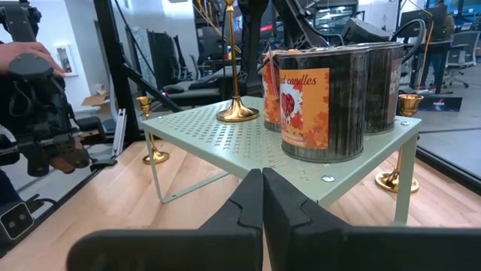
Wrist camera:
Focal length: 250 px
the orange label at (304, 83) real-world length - 6cm
